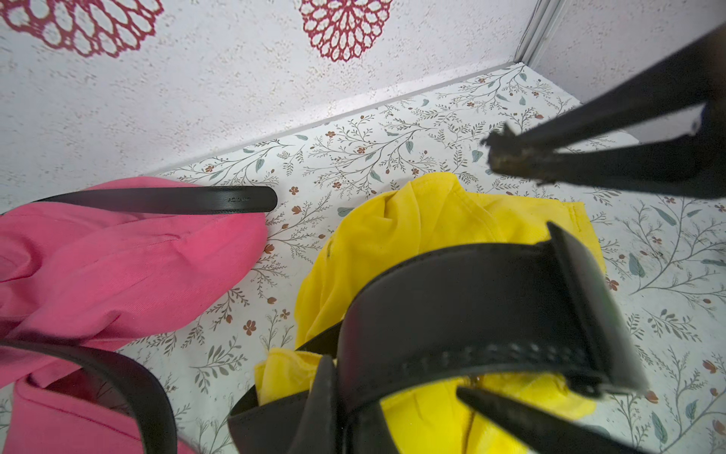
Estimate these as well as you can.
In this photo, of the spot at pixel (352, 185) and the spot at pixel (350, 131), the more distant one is the spot at pixel (350, 131).
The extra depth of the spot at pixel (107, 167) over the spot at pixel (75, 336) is 20.9cm.
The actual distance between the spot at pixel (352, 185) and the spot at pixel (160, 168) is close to 37.0cm.
